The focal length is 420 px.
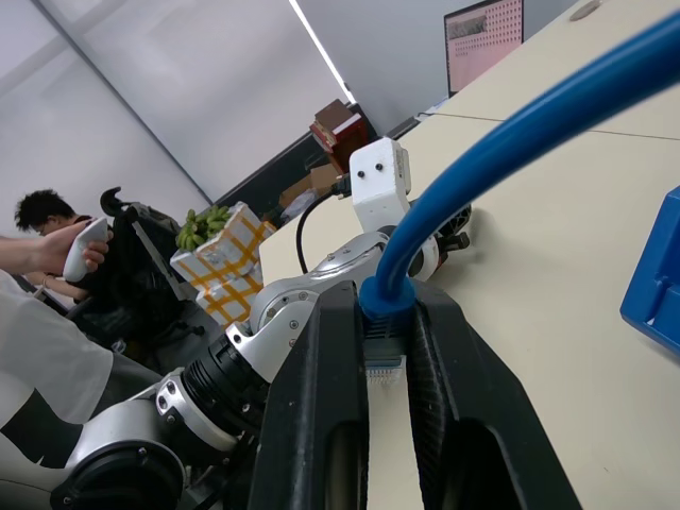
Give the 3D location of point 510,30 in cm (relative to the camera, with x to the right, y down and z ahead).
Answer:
(36.2, -46.9, 84.6)

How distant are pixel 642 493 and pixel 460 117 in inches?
21.30

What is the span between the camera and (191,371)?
26.9 centimetres

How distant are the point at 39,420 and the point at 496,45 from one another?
1.004 meters

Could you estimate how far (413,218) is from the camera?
66 millimetres

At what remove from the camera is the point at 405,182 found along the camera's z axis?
12.28 inches

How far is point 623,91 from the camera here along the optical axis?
45 mm

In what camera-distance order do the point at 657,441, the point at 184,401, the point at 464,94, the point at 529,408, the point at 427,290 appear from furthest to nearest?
the point at 464,94
the point at 184,401
the point at 657,441
the point at 427,290
the point at 529,408

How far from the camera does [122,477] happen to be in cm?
22.4

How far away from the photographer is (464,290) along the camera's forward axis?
32.8 centimetres

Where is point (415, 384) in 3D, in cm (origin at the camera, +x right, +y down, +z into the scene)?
(1.5, 2.3, 7.6)

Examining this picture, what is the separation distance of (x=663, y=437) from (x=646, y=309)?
5.7 cm

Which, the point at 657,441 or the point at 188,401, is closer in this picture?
the point at 657,441

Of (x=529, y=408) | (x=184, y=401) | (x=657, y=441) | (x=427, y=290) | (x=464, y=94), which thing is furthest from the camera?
(x=464, y=94)

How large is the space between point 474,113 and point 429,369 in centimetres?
60.4

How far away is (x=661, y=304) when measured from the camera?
0.195 metres

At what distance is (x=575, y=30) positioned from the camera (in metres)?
0.605

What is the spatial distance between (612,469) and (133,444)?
243mm

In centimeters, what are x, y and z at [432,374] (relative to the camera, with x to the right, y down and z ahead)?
(1.6, 1.8, 6.6)

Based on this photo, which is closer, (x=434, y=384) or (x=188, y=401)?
(x=434, y=384)

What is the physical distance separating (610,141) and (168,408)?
1.336ft

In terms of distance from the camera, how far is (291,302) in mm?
255
